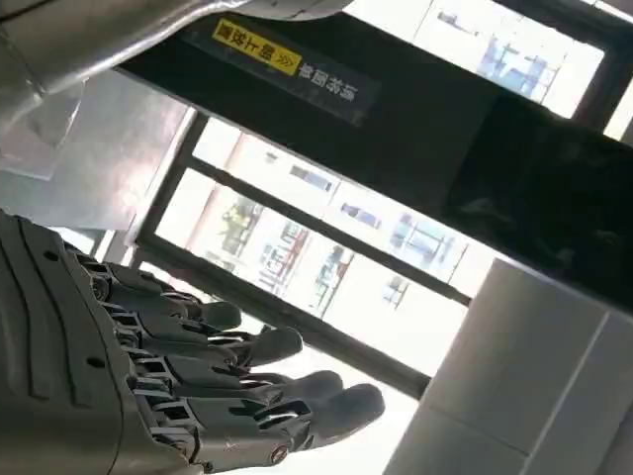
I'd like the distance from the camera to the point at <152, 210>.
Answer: 8.0 ft.
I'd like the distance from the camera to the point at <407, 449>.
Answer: 7.3 ft.
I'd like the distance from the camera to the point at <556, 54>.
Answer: 7.8 ft.
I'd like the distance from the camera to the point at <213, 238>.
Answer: 8.6 ft.
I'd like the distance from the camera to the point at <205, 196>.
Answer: 8.6 ft.
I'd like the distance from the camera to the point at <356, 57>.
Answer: 1.3 ft.
